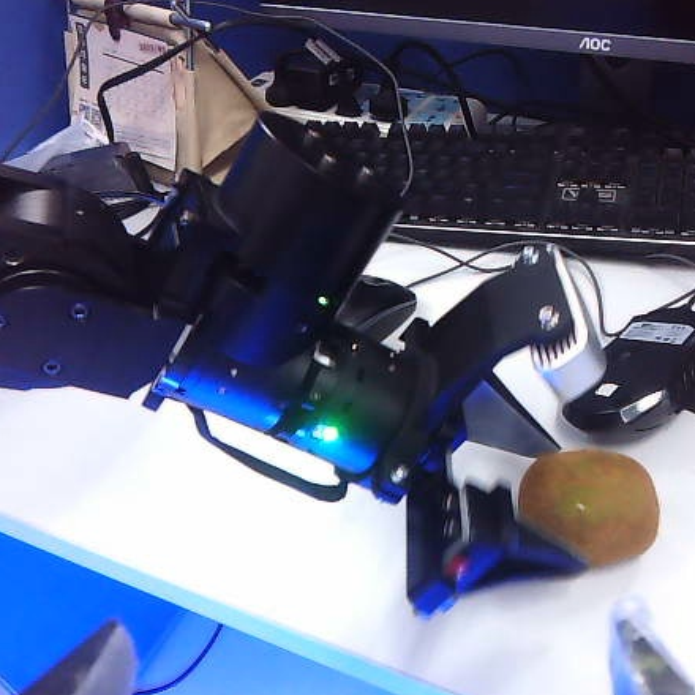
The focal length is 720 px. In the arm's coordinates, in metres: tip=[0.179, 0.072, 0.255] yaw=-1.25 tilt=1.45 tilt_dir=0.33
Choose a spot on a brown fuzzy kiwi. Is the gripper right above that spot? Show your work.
Brown fuzzy kiwi: at (589, 503)
Where the gripper would land: below the image
Gap right in the image ~ 0.068 m
Gap up in the image ~ 0.180 m
Image right, in the arm's axes = (cos(yaw), sin(yaw)) = (cos(-1.25), sin(-1.25)) = (0.315, -0.949)
Image up, in the arm's axes = (-sin(yaw), cos(yaw)) = (0.949, 0.315)
Move = gap right * image right + gap up * image up = 0.068 * (0.315, -0.949) + 0.180 * (0.949, 0.315) = (0.192, -0.008) m
New position = tip + move = (0.179, 0.072) + (0.192, -0.008) = (0.371, 0.064) m
Distance to move = sqrt(0.192**2 + (-0.008)**2) = 0.192 m
Lined up (within 0.02 m)? 0.192 >= 0.02, so no
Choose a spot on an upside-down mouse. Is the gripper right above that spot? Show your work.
Upside-down mouse: at (634, 390)
Where the gripper would land: below the image
Gap right in the image ~ 0.105 m
Gap up in the image ~ 0.258 m
Image right, in the arm's axes = (cos(yaw), sin(yaw)) = (cos(-1.25), sin(-1.25)) = (0.315, -0.949)
Image up, in the arm's axes = (-sin(yaw), cos(yaw)) = (0.949, 0.315)
Move = gap right * image right + gap up * image up = 0.105 * (0.315, -0.949) + 0.258 * (0.949, 0.315) = (0.278, -0.018) m
New position = tip + move = (0.179, 0.072) + (0.278, -0.018) = (0.457, 0.054) m
Distance to move = sqrt(0.278**2 + (-0.018)**2) = 0.279 m
Lined up (within 0.02 m)? 0.279 >= 0.02, so no
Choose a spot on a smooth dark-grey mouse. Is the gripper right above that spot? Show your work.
Smooth dark-grey mouse: at (373, 307)
Where the gripper would land: below the image
Gap right in the image ~ -0.056 m
Gap up in the image ~ 0.360 m
Image right, in the arm's axes = (cos(yaw), sin(yaw)) = (cos(-1.25), sin(-1.25)) = (0.315, -0.949)
Image up, in the arm's axes = (-sin(yaw), cos(yaw)) = (0.949, 0.315)
Move = gap right * image right + gap up * image up = -0.056 * (0.315, -0.949) + 0.360 * (0.949, 0.315) = (0.324, 0.167) m
New position = tip + move = (0.179, 0.072) + (0.324, 0.167) = (0.503, 0.239) m
Distance to move = sqrt(0.324**2 + 0.167**2) = 0.365 m
Lined up (within 0.02 m)? 0.365 >= 0.02, so no
